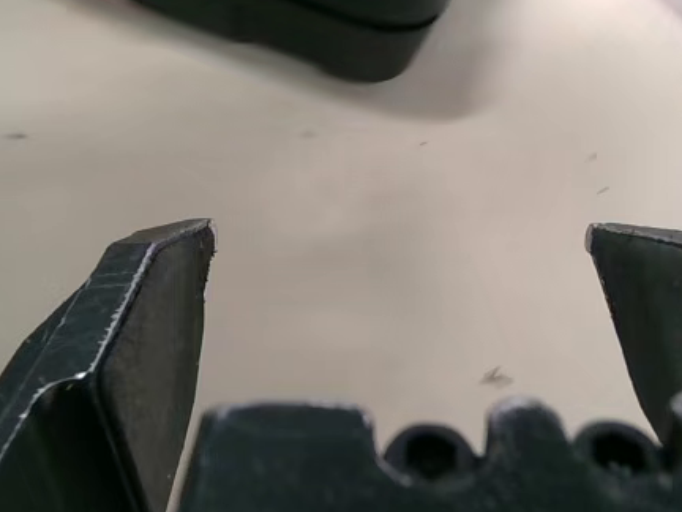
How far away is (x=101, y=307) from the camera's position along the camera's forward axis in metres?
0.07

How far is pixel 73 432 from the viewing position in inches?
2.35

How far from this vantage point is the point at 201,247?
97 mm

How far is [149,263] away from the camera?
0.07 meters

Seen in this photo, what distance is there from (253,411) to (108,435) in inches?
0.69

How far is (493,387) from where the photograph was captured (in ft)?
0.45

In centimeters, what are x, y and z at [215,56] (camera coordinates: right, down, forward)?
(-4.2, -6.8, 20.9)

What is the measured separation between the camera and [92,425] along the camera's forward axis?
0.197ft

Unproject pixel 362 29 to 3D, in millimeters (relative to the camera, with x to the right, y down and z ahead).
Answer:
(7, -72, 196)

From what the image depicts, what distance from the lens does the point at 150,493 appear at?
0.07 meters

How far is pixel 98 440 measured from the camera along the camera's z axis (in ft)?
0.20

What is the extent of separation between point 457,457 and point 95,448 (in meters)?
0.03

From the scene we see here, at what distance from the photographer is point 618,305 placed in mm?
94

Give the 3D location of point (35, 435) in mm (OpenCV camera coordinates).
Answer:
(-27, 16, 56)
